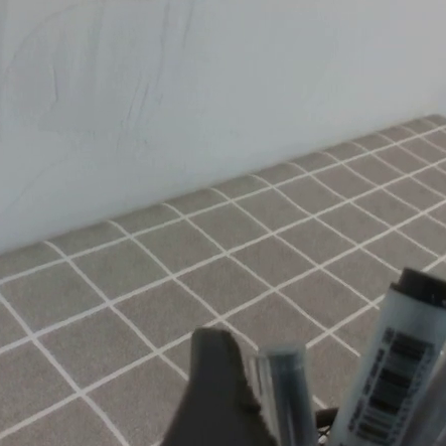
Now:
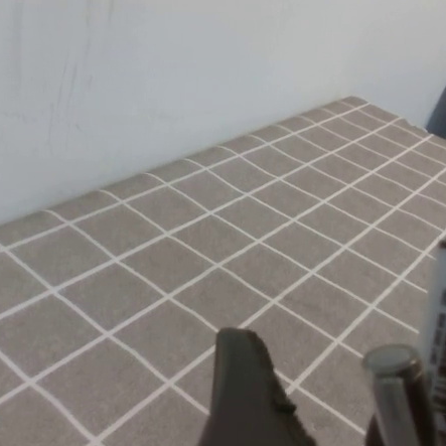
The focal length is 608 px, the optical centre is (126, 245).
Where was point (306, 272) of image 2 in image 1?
[366, 303]
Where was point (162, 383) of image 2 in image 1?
hidden
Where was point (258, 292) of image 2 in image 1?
[313, 321]
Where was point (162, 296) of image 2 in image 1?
[215, 317]
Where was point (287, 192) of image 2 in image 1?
[355, 216]
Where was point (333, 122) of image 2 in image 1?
[413, 142]
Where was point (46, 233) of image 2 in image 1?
[108, 244]
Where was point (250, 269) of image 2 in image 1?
[307, 296]
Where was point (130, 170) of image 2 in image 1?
[195, 184]
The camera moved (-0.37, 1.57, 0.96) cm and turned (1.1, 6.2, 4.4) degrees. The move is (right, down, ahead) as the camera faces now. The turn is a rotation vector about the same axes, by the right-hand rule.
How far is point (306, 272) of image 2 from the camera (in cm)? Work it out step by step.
In image 1: (366, 303)
Lens distortion: small
Corrected for the turn = (366, 303) rotated by (-1.1, -6.2, -4.4) degrees = (297, 297)
Disparity in y = 297 − 272 = 25 px
Pixels from centre = 297 − 245 = 52 px
Depth = (focal length × move down − pixels from centre × move ahead) ÷ disparity = (608 × 1.57 − 52 × 0.96) ÷ 25 = (954.56 − 49.92) ÷ 25 = 904.64 ÷ 25 = 36.2 cm
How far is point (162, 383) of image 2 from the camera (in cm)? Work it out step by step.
In image 1: hidden, so can't triangulate
Depth ≈ 26.9 cm
